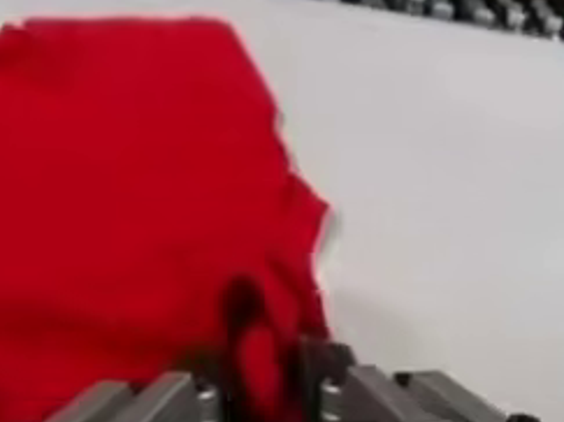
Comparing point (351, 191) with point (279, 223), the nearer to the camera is point (279, 223).
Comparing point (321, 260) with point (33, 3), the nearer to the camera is point (321, 260).
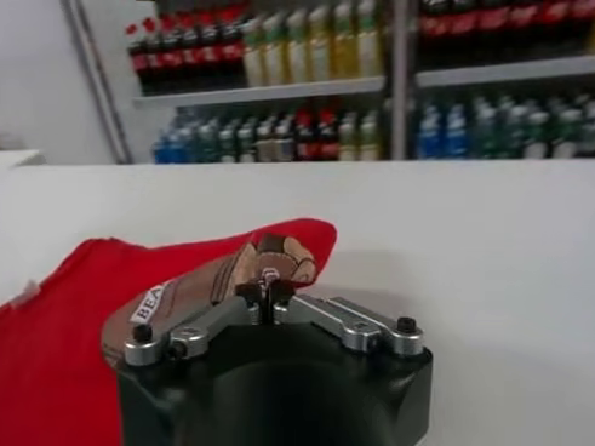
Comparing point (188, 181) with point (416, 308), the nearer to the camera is point (416, 308).
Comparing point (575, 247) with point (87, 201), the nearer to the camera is point (575, 247).
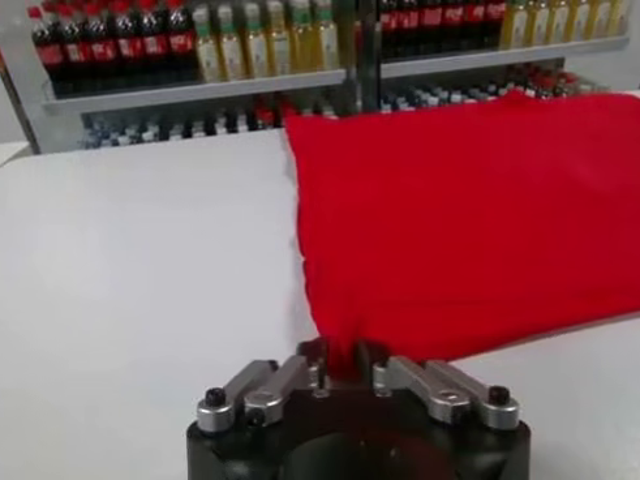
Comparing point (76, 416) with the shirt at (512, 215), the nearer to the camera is point (76, 416).
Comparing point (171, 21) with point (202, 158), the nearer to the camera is point (202, 158).
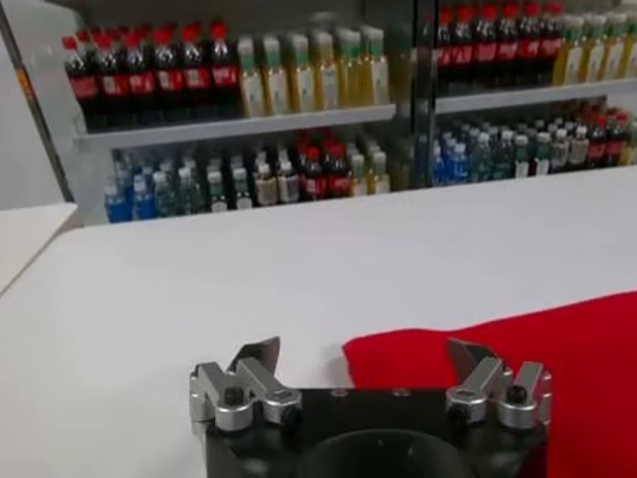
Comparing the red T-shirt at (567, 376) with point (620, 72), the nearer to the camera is the red T-shirt at (567, 376).
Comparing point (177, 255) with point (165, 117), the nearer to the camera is point (177, 255).
